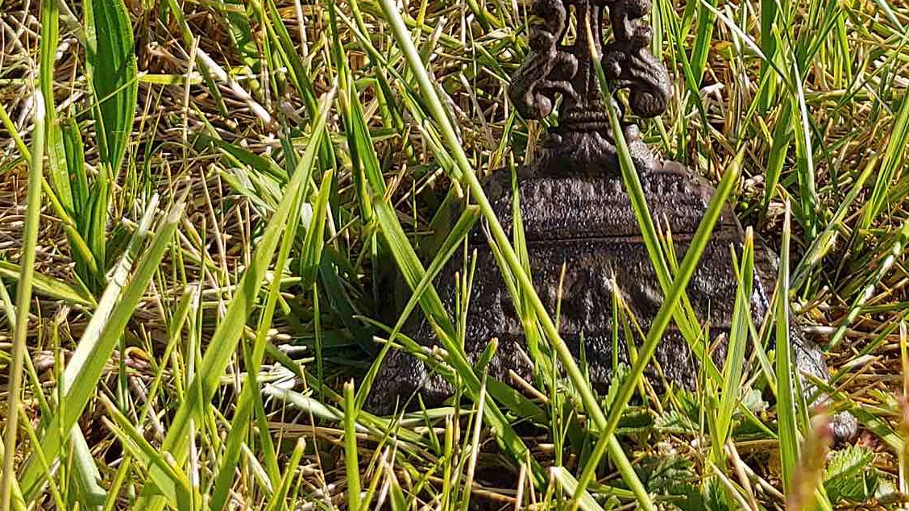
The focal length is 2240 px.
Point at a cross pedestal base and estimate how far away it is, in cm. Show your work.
Location: (599, 277)
Opposite edges: (412, 316), (773, 262)
Size in the image = √((773 - 412)² + (316 - 262)²) = 365 px
Actual size ≈ 10.4 cm
Distance = focal length × actual size / size in the image = 2240 × 10.4 / 365 = 63.8 cm
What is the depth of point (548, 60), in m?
0.638
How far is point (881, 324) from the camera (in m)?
0.662
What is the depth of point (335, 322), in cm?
64.7
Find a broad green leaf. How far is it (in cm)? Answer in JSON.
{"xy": [111, 71], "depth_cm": 63.2}
